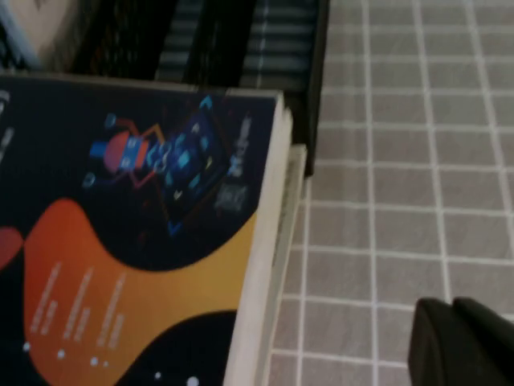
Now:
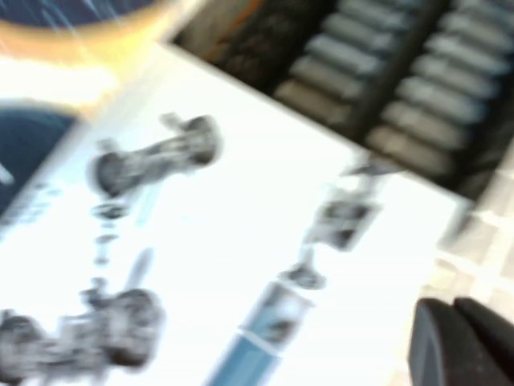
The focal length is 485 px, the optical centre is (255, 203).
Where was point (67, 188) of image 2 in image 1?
out of view
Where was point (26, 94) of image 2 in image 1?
out of view
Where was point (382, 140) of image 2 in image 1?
hidden
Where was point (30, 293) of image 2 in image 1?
out of view
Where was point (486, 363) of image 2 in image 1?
on the gripper
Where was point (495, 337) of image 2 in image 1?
on the gripper
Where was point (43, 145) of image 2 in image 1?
out of view
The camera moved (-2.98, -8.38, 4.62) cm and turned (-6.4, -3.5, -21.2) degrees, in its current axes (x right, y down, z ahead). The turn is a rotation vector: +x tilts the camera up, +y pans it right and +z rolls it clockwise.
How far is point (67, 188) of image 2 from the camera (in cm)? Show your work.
Same point in image 1: out of view, so can't triangulate
Depth ≈ 23.0 cm
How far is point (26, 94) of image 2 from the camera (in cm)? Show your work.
Same point in image 1: out of view, so can't triangulate
Depth ≈ 24.6 cm
